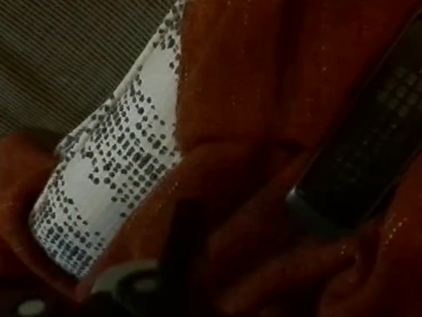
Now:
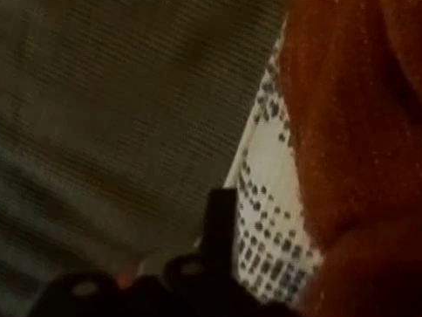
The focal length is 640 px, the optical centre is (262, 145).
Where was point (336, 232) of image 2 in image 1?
[196, 142]
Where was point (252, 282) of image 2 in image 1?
[124, 166]
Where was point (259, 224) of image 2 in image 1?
[139, 125]
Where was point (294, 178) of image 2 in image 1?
[174, 98]
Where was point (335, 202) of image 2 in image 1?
[200, 121]
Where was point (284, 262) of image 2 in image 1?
[152, 156]
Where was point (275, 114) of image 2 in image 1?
[170, 46]
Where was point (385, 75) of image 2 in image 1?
[253, 47]
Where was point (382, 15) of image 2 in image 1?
[260, 7]
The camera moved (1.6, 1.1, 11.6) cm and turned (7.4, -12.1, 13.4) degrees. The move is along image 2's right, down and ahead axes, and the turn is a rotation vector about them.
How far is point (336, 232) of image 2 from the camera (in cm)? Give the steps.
In image 1: (196, 142)
Lens distortion: small
Corrected for the turn = (196, 142) rotated by (-7.4, 12.1, -13.4) degrees = (342, 224)
Parallax in y = 224 - 232 = -8 px, too small to triangulate
Depth ≈ 27.3 cm
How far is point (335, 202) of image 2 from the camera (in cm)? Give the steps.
In image 1: (200, 121)
Lens distortion: small
Corrected for the turn = (200, 121) rotated by (-7.4, 12.1, -13.4) degrees = (340, 203)
Parallax in x = 340 - 335 = 5 px, too small to triangulate
Depth ≈ 25.8 cm
